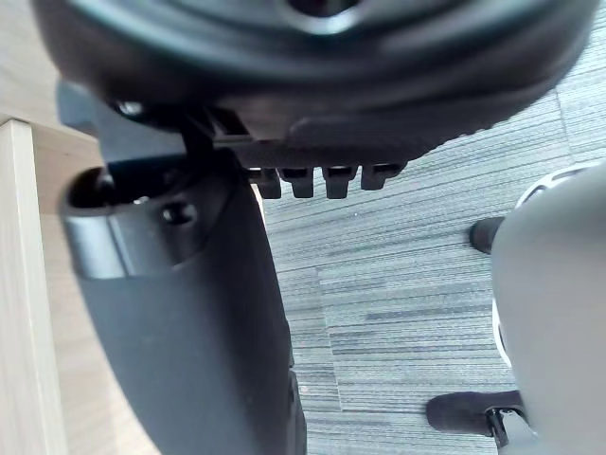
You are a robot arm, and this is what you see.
Prompt: Report the point-to-point distance between pixel (317, 53) and pixel (279, 426).
(1) 5.0 centimeters (2) 8.7 centimeters
Response: (2) 8.7 centimeters

Prompt: Okay, pixel (566, 161) versus pixel (279, 426): which one's closer to the camera?
(1) pixel (566, 161) (2) pixel (279, 426)
Response: (2) pixel (279, 426)

Prompt: Depth of pixel (585, 368) from the viewer?
(1) 3.4 centimeters (2) 6.9 centimeters (3) 13.8 centimeters (4) 1.7 centimeters
Response: (3) 13.8 centimeters

Prompt: What depth does the camera see pixel (240, 226) at?
(1) 3.1 centimeters (2) 6.3 centimeters
Response: (2) 6.3 centimeters

Prompt: Distance of pixel (563, 146) from the lens?
(1) 12.4 centimeters (2) 48.1 centimeters (3) 6.3 centimeters (4) 24.4 centimeters
Response: (2) 48.1 centimeters

